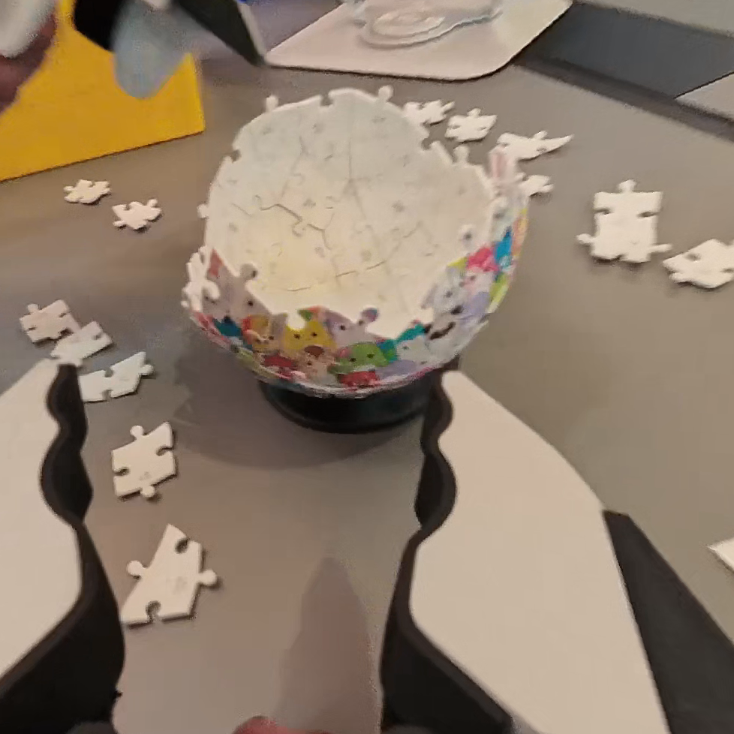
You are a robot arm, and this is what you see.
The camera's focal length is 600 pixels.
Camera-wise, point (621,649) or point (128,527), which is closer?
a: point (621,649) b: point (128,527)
a
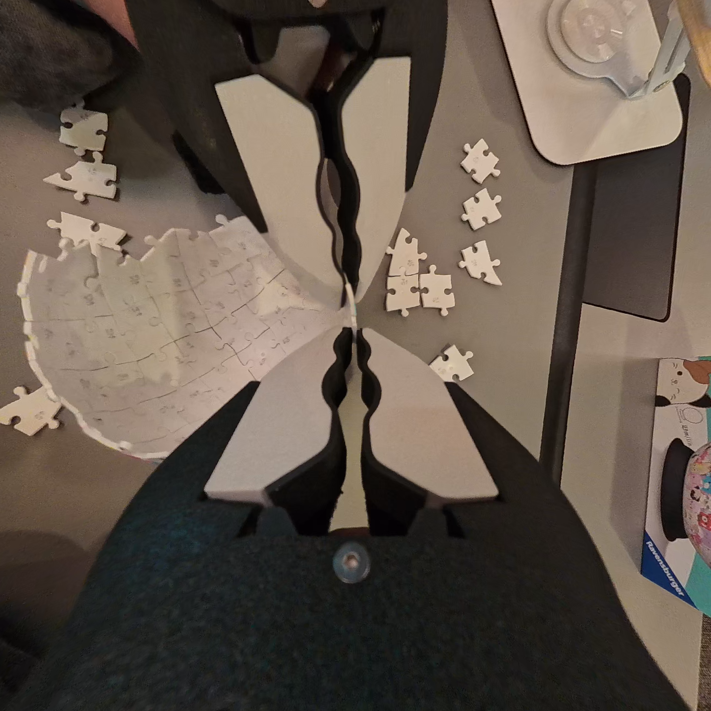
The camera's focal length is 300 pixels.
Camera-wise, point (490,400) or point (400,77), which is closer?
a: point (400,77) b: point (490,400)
a
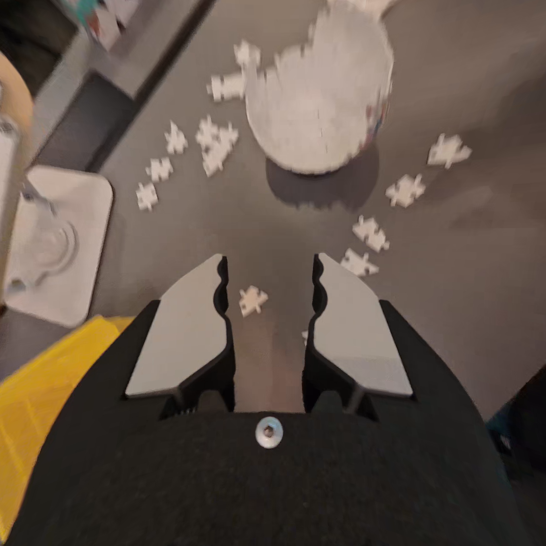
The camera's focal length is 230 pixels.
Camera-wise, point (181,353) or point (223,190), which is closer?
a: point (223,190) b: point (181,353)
b
